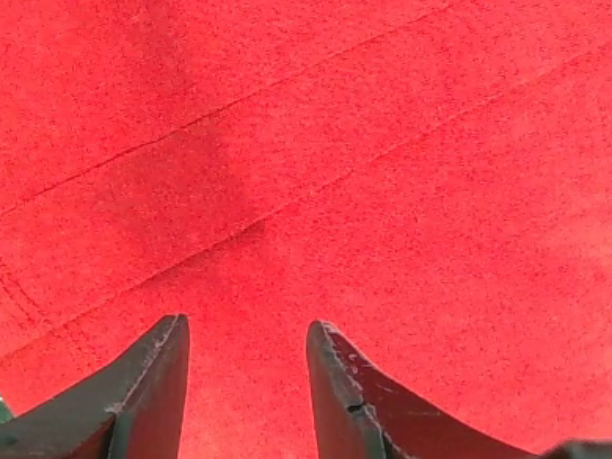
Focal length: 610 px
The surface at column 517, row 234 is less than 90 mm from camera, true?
Nope.
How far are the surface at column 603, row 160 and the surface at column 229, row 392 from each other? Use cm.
~13.0 cm.
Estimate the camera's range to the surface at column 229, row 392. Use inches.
~7.6 in.
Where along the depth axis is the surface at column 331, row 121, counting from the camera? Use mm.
~168 mm.
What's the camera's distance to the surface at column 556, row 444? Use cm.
~20.9 cm.
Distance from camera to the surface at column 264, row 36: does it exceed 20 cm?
Nope.
